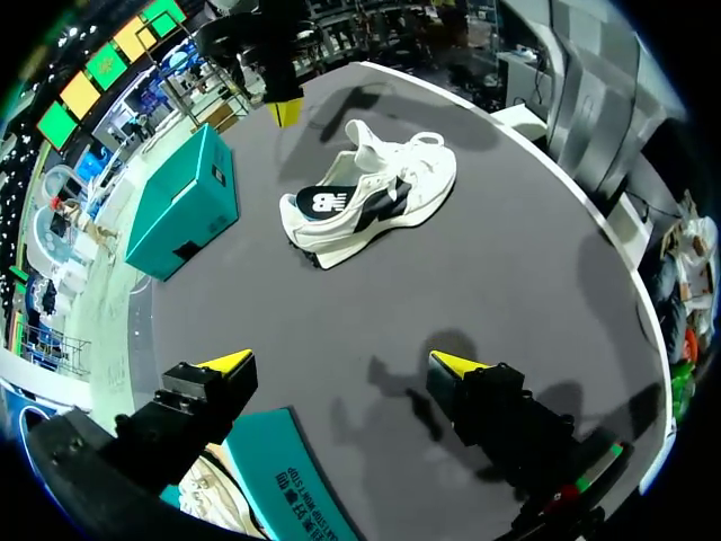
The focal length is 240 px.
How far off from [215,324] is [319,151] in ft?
1.413

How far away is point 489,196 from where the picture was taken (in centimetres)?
33.8

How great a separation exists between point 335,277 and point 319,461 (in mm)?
280

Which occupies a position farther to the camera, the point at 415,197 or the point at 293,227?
the point at 415,197

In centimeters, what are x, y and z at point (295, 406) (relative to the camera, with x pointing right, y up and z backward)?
(-8.0, -19.8, -29.6)

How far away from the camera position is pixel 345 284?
35.1 centimetres

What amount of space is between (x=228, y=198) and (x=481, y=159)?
0.539 metres

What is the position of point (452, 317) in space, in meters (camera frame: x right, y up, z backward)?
(0.132, -0.064, -0.289)

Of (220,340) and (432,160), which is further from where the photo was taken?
(220,340)

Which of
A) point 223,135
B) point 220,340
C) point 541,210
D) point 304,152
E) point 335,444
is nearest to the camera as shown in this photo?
point 335,444

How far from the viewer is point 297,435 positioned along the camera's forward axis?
270mm

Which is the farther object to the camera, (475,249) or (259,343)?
(259,343)

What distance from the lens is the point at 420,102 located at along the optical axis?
0.494m

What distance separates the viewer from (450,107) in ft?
1.505

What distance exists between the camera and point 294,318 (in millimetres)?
352

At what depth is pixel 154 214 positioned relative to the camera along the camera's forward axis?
0.543 m

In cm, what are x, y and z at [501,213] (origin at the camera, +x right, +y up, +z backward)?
(24.2, 8.8, -32.1)

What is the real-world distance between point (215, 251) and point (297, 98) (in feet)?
1.275

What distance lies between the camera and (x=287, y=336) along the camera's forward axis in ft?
1.127

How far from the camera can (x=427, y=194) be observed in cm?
31.9

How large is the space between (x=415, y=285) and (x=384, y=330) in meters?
0.074

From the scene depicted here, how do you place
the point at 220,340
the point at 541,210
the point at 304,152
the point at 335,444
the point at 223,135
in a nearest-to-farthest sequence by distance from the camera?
the point at 335,444 < the point at 541,210 < the point at 220,340 < the point at 304,152 < the point at 223,135

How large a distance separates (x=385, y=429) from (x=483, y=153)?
19.61 inches
